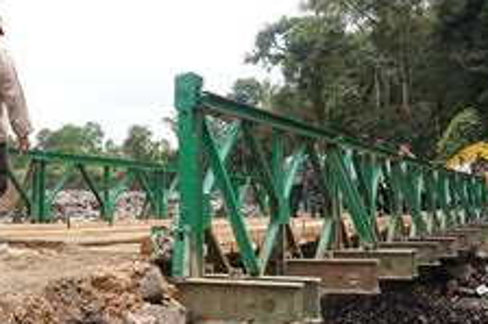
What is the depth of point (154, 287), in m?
4.256
